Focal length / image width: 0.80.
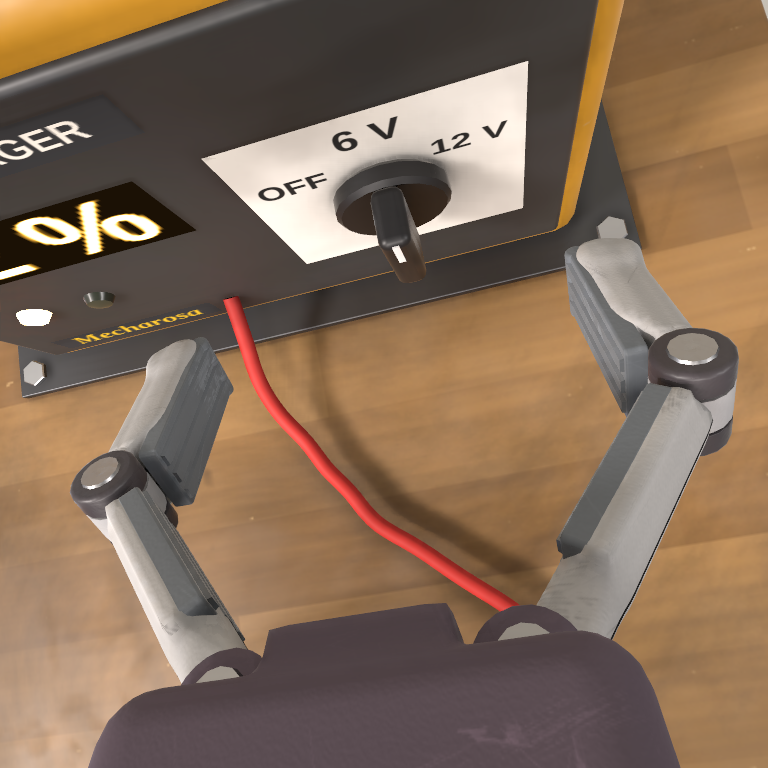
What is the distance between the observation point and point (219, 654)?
0.07 meters

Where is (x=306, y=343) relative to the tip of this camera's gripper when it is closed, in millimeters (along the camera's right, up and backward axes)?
(-39, 11, -177)

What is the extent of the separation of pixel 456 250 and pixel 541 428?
0.288 feet

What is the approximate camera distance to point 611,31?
15.5cm

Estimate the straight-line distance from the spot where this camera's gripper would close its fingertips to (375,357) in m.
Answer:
0.17

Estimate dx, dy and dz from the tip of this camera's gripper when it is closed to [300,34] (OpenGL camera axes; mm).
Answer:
(-18, 64, -1)

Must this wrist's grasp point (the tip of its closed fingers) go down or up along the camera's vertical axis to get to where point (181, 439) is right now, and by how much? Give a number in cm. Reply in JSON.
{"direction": "down", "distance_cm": 2.0}

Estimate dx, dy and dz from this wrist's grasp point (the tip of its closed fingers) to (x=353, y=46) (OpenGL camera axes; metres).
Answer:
(-0.007, 0.065, -0.007)

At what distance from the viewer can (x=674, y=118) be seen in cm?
28.4

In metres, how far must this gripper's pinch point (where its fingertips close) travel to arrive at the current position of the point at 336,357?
0.17

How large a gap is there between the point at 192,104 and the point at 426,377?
0.565ft

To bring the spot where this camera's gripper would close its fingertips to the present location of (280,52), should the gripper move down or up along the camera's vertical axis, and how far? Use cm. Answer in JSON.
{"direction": "up", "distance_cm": 6.2}

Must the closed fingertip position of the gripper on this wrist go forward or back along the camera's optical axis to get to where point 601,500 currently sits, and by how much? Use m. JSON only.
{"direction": "back", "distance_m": 0.054}

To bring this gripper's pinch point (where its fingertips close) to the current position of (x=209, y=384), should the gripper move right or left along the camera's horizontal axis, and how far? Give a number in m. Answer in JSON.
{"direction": "left", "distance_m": 0.038}

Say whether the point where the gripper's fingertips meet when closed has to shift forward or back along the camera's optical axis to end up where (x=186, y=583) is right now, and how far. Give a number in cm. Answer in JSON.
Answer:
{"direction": "back", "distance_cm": 4.6}

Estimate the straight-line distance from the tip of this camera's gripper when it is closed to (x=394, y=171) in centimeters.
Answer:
7.4

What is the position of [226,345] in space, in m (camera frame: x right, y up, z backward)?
(-0.079, 0.019, -0.310)

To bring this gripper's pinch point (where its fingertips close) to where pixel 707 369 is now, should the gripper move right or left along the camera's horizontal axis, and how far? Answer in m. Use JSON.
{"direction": "right", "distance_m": 0.045}

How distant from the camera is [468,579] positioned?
0.855 ft

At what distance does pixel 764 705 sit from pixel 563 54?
0.829 ft
